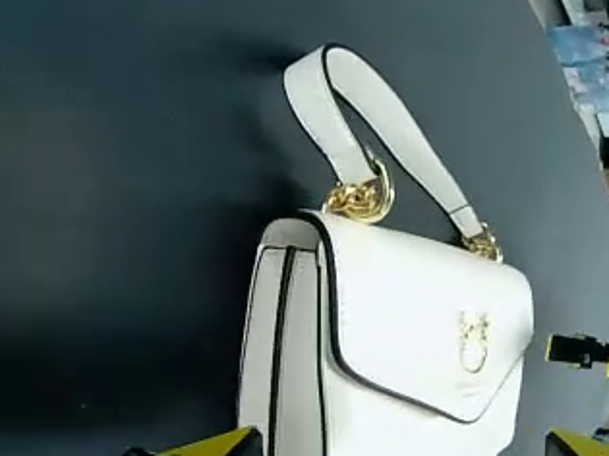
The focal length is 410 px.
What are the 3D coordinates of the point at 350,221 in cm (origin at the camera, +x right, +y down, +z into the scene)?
(1.8, -0.3, 15.8)

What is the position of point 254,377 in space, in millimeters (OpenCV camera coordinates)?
(-22, 59, 157)

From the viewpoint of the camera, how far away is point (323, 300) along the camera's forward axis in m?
0.138

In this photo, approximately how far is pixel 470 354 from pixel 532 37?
0.381 meters

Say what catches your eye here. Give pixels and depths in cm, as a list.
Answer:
- bag [393,387]: 14.6 cm

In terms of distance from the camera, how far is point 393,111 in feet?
0.687

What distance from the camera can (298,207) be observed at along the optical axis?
18.9 cm

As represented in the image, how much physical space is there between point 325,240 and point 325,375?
0.153 feet

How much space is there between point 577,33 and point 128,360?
3.475m

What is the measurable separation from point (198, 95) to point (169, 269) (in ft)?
0.221

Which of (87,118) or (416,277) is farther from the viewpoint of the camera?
(416,277)

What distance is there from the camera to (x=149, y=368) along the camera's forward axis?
14.3cm

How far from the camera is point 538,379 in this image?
44.8 cm

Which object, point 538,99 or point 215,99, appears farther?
point 538,99

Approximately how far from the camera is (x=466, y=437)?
196 millimetres

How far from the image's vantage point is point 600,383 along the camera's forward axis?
93.0 centimetres

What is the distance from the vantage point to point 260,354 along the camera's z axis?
0.515ft

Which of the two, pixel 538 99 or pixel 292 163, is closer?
pixel 292 163
